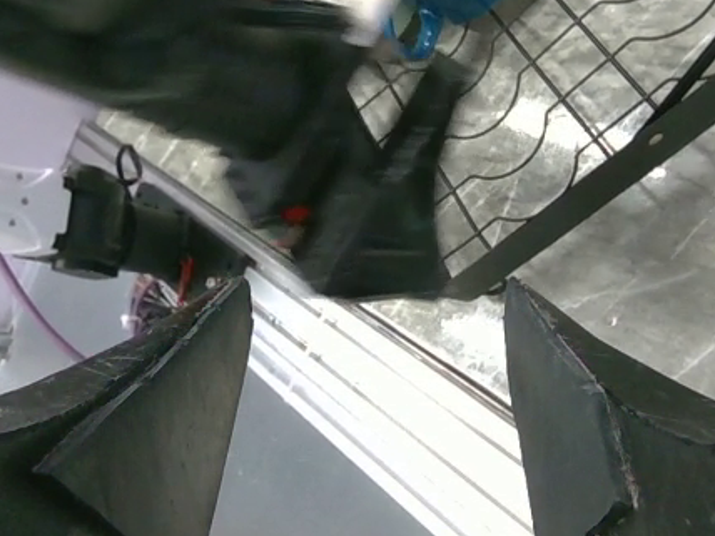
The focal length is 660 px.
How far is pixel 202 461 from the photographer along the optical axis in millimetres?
118

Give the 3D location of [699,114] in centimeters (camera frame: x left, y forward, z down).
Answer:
(-17.1, 31.2, -7.6)

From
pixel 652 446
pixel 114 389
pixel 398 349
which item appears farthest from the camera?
pixel 398 349

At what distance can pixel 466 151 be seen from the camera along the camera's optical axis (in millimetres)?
452

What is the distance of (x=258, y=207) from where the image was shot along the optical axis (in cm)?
25.7

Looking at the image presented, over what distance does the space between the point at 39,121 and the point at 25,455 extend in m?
0.842

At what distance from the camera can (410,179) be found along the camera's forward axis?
0.249 metres

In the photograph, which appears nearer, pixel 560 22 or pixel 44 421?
pixel 44 421

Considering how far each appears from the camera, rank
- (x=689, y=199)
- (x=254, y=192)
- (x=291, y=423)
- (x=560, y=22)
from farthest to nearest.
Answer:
(x=291, y=423)
(x=560, y=22)
(x=689, y=199)
(x=254, y=192)

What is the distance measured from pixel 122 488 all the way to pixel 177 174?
0.627 metres

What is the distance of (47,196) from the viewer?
50.9 centimetres

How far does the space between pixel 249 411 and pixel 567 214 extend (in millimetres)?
323

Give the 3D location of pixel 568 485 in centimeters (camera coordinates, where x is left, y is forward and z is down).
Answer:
(-2.9, 9.0, 2.9)

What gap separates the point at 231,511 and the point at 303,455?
0.092 metres

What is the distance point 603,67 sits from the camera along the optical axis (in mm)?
393

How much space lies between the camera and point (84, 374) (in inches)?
3.71

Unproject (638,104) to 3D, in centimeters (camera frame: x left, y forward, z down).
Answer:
(-16.4, 36.6, -9.5)

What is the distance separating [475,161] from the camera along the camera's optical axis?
1.462 feet

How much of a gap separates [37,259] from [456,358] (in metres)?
0.342

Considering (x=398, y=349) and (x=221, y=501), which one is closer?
(x=398, y=349)

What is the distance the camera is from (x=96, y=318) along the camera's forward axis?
2.416 ft

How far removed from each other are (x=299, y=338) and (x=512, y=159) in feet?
0.724

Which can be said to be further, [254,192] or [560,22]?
[560,22]
